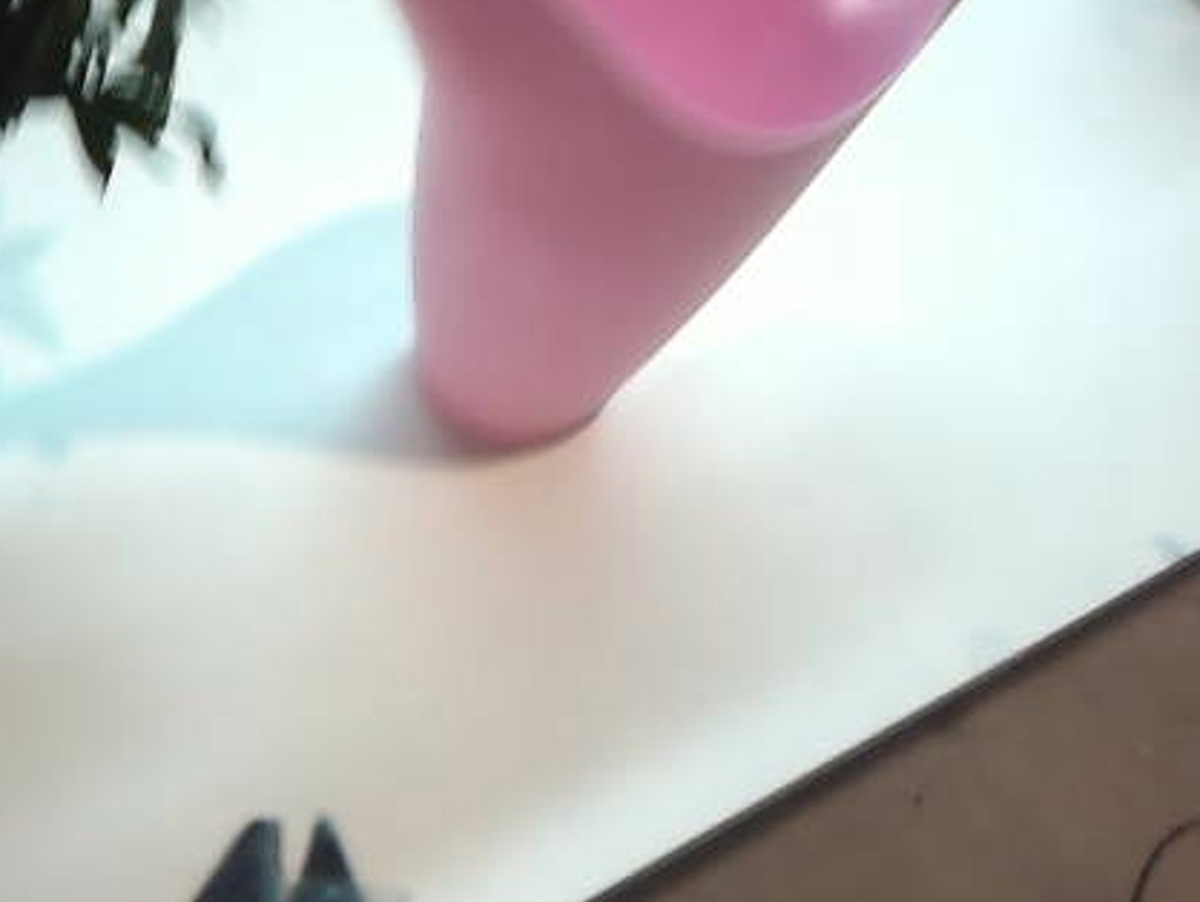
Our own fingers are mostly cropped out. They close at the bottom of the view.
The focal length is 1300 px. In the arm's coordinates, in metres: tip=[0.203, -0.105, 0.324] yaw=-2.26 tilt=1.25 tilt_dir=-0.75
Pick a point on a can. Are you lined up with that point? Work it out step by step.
Can: at (627, 147)
Spot straight below the gripper: below the picture
Offset right in the picture ≈ 0.086 m
Offset up in the picture ≈ 0.248 m
Picture right, in the arm's axes = (cos(yaw), sin(yaw)) = (cos(-2.26), sin(-2.26)) = (-0.636, -0.772)
Picture up, in the arm's axes = (-sin(yaw), cos(yaw)) = (0.772, -0.636)
Move = offset right × picture right + offset up × picture up = 0.086 × (-0.636, -0.772) + 0.248 × (0.772, -0.636) = (0.137, -0.224) m
Target = tip + move = (0.203, -0.105) + (0.137, -0.224) = (0.340, -0.329) m
Length of the move = √(0.137² + (-0.224)²) = 0.263 m
Lined up (within 0.02 m)? 0.263 ≥ 0.02, so no
